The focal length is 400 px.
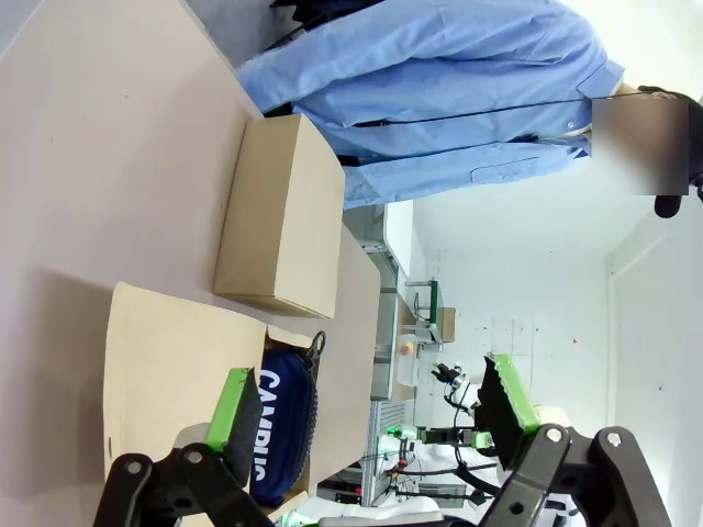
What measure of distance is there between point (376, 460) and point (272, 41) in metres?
2.304

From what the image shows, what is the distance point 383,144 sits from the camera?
0.787 m

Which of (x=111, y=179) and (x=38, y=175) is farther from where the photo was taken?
(x=111, y=179)

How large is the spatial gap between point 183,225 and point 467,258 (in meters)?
4.013

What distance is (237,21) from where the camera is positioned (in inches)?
61.58

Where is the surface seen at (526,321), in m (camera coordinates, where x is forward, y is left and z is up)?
(3.724, -1.763, -0.521)

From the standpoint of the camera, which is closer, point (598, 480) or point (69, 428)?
point (598, 480)

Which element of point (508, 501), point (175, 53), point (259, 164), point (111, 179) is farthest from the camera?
point (259, 164)

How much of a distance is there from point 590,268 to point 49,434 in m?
4.457

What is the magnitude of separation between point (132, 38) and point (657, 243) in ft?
12.734

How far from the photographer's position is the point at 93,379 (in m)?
0.289

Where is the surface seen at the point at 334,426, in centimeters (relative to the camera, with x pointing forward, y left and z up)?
(87.3, 3.9, -36.4)

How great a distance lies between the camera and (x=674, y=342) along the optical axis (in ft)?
7.818

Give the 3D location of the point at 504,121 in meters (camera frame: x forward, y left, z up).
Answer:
(0.711, -0.303, 0.292)

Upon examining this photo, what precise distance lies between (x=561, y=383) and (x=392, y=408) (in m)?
2.071

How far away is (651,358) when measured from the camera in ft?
8.769

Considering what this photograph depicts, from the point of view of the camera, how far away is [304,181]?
1.621 ft

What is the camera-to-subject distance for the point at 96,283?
0.298 metres

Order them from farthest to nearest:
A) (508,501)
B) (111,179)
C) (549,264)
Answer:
(549,264) > (111,179) > (508,501)

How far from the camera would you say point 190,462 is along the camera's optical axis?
0.088 meters

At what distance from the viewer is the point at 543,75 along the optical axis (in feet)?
2.031

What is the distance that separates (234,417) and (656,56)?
9.698 feet
